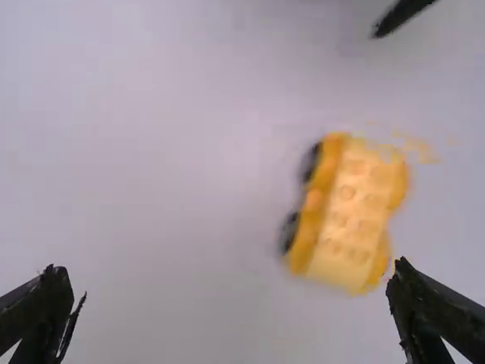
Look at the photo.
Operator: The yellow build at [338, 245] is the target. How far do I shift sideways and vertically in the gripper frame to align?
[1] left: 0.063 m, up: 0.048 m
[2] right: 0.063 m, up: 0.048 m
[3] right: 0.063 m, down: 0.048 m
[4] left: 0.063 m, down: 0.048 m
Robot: [3]
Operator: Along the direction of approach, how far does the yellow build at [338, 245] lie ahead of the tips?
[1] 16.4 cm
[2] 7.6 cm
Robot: [2]
